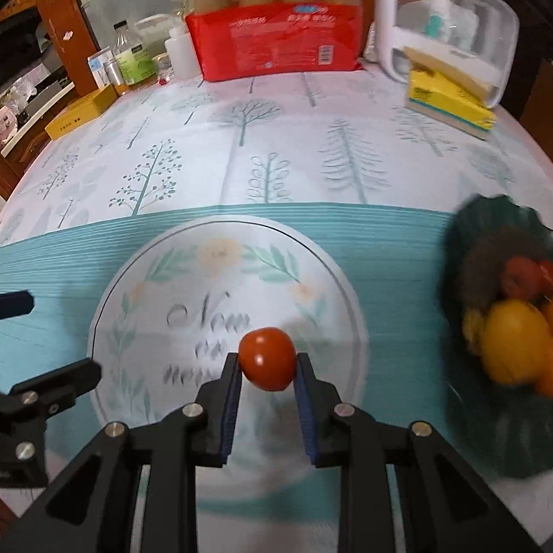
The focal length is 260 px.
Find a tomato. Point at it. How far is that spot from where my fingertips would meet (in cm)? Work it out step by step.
Where the fingertips would meet: at (269, 364), depth ~ 12.9 cm
Tomato: at (268, 358), depth ~ 10.2 cm
Forward = object depth - fingertip depth = 10.2 - 12.9 = -2.7 cm
Right of the fingertips ~ 0.0 cm
Down from the fingertips ~ -1.0 cm
Distance = sqrt(forward**2 + right**2 + down**2) = sqrt((-2.7)**2 + 0.0**2 + (-1.0)**2) = 2.9 cm
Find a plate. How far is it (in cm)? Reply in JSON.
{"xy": [130, 277], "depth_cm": 18.8}
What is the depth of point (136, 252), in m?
0.197
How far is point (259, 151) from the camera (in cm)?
23.2
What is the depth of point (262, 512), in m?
0.113
